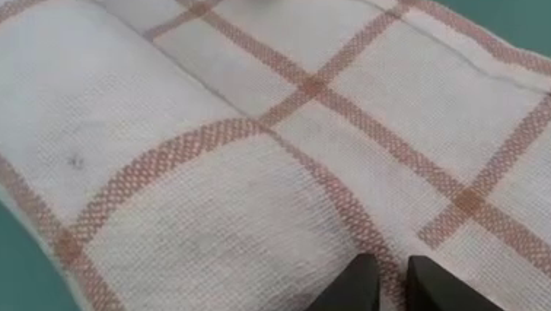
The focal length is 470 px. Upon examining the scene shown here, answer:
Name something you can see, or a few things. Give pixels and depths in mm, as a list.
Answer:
- roll (64, 137): 128 mm

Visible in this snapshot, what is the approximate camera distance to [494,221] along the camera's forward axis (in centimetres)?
11.4

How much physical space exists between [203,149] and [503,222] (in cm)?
7.7

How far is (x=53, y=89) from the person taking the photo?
0.448 ft

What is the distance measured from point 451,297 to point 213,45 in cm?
12.8

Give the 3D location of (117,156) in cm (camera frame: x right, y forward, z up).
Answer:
(-3.7, 11.9, -0.1)

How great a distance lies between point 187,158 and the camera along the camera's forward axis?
4.53 inches

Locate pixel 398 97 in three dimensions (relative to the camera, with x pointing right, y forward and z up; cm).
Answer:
(3.8, 14.3, 1.8)

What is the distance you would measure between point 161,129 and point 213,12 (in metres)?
0.08

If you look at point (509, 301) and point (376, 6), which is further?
point (376, 6)

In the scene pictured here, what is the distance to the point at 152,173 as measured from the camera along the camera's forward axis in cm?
11.4

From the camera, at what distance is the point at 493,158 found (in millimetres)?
122

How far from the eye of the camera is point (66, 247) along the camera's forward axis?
115mm

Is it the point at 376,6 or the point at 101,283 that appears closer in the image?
the point at 101,283

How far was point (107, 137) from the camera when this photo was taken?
0.12 m

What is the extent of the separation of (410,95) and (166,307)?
0.09 meters

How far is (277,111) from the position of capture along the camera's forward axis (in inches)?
6.07
